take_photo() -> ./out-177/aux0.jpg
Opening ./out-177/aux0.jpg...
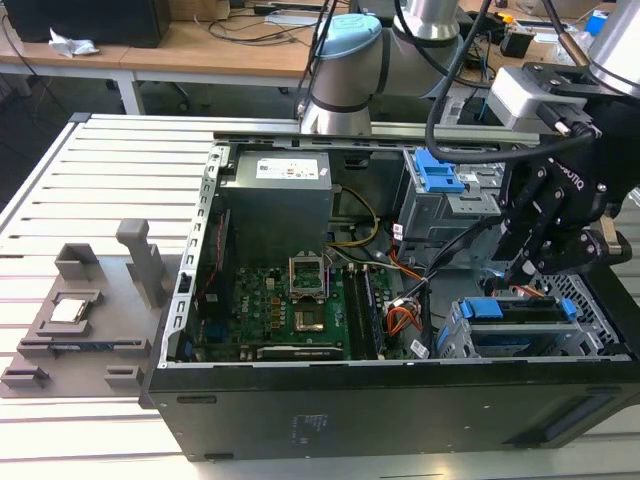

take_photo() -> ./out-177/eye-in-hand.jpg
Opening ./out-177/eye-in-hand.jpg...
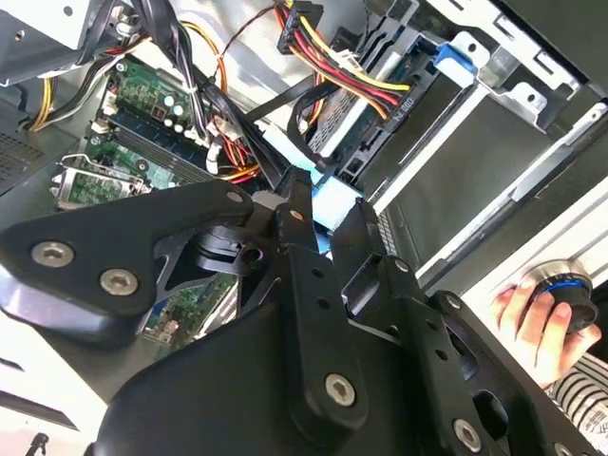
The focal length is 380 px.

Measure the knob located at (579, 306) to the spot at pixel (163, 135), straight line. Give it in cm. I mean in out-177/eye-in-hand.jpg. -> Roughly 42.8 centimetres
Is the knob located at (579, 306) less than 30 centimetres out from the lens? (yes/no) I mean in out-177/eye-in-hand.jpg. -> No
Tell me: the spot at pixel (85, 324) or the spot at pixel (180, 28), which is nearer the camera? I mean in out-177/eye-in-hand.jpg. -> The spot at pixel (85, 324)
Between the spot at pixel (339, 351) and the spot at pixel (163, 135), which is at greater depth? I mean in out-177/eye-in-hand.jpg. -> The spot at pixel (163, 135)
